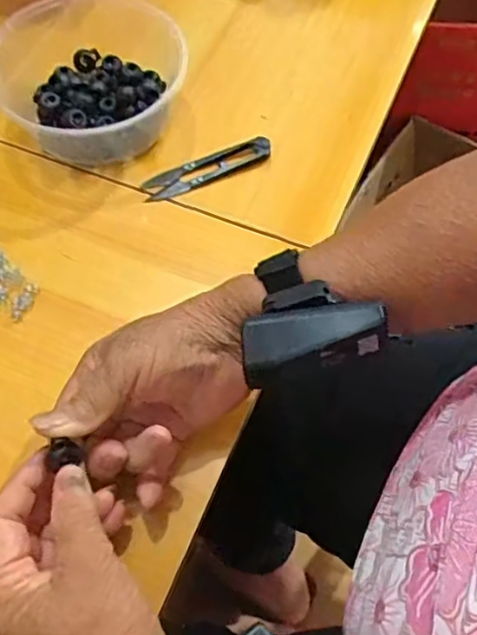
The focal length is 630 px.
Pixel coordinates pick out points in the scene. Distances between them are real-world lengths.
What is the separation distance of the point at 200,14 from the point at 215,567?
1.911ft

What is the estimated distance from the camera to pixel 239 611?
2.311 feet

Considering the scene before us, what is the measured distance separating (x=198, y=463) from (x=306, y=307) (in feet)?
0.447

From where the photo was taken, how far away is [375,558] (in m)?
0.326

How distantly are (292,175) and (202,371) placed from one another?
21.2 cm

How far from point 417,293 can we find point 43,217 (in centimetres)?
28.6

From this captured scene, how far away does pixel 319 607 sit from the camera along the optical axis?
0.754 m

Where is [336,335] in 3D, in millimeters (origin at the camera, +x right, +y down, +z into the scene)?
(44, 8, 286)

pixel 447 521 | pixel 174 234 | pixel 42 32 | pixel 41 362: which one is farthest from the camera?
pixel 42 32

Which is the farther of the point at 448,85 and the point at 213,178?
the point at 448,85

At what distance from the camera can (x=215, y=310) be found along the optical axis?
1.100 feet

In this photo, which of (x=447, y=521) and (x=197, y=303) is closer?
(x=447, y=521)

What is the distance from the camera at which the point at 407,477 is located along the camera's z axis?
0.335 m

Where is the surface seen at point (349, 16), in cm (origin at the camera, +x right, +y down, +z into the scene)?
(10.7, -29.1, 61.9)

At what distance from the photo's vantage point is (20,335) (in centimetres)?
42.4

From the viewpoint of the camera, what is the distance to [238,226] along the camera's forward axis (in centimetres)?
46.4

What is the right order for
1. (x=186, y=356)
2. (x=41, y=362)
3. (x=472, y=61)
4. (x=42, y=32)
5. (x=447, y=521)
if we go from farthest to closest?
1. (x=472, y=61)
2. (x=42, y=32)
3. (x=41, y=362)
4. (x=186, y=356)
5. (x=447, y=521)

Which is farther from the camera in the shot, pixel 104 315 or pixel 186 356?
pixel 104 315

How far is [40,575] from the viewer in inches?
11.70

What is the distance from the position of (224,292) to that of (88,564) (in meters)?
0.150

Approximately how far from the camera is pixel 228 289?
0.338m

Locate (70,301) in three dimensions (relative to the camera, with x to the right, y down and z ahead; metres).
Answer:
(-0.115, -0.010, 0.438)

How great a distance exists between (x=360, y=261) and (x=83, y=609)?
20.7 centimetres
